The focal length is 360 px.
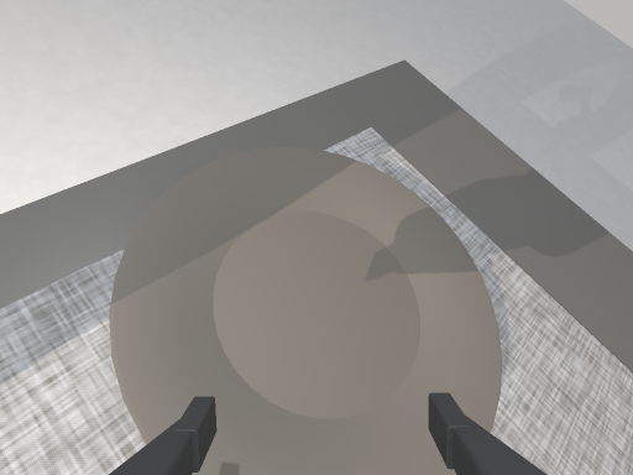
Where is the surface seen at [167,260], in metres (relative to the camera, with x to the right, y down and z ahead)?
(-0.093, 0.014, 0.228)

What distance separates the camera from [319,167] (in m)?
0.30

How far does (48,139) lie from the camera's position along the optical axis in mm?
1118

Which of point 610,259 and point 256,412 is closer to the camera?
point 256,412

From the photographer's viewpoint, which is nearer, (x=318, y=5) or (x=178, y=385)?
(x=178, y=385)

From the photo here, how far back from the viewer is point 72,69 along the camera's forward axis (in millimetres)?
1288

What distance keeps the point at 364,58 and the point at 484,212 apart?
177.6 cm

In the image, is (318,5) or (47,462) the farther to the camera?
(318,5)

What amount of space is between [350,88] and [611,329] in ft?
1.14

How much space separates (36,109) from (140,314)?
4.335ft

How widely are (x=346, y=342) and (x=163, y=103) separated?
1352 mm

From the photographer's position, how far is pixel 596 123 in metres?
2.29

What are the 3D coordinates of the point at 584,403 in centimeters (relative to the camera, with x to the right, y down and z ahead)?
(20.4, 12.6, 27.7)

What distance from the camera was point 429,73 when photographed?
200.8 centimetres

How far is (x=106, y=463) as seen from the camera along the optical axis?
0.18 meters

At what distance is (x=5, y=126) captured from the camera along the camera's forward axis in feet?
3.60

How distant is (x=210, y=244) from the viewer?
24.8 centimetres
